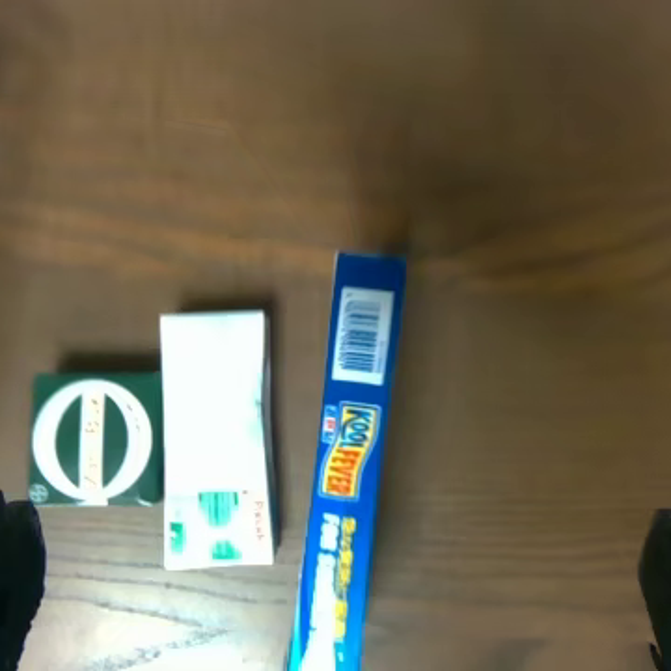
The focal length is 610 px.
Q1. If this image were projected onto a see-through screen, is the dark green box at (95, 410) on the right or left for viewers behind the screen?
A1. Right

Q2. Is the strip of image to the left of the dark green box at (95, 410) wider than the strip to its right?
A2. No

